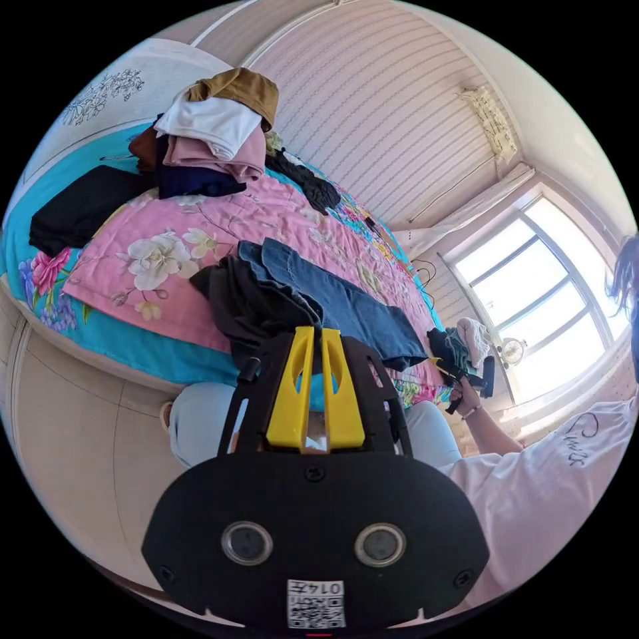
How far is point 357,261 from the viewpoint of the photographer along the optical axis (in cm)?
88.5

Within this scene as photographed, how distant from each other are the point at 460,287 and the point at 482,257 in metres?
0.66

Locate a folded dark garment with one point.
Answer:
(80, 206)

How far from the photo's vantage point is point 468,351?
83.0 centimetres

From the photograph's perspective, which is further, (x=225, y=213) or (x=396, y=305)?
(x=396, y=305)

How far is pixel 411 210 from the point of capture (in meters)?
2.17

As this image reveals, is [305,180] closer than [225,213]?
No

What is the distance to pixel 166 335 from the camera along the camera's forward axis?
252 mm

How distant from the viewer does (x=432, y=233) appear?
2202 mm

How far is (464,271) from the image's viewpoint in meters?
2.14

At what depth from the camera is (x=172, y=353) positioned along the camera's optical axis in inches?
10.37

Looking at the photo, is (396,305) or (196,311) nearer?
(196,311)

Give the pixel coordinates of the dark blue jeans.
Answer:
[333,299]

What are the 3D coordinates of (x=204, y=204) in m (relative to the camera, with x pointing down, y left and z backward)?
(-0.337, 0.327, -0.397)

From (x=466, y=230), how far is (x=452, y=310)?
47.20 inches

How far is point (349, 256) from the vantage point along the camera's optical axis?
856 mm

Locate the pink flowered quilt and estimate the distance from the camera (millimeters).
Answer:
(200,219), 359 millimeters

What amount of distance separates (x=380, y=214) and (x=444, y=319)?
1.62m

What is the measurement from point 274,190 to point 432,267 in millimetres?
2411

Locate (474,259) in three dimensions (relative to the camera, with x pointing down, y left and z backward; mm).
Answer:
(-928, -2150, -2040)
